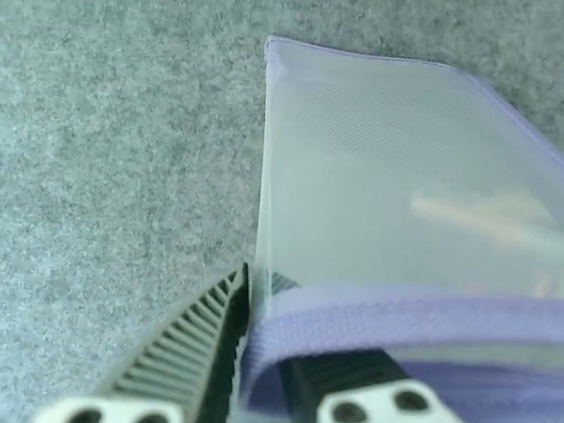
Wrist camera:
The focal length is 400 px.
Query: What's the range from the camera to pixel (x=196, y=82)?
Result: 256 mm.
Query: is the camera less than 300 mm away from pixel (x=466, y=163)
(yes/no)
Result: Yes.
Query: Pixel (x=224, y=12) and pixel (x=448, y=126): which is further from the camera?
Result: Pixel (x=224, y=12).
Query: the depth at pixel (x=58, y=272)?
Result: 263 mm.
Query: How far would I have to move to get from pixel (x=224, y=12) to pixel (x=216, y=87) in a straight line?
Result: 47 mm.
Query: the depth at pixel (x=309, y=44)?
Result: 244 mm.
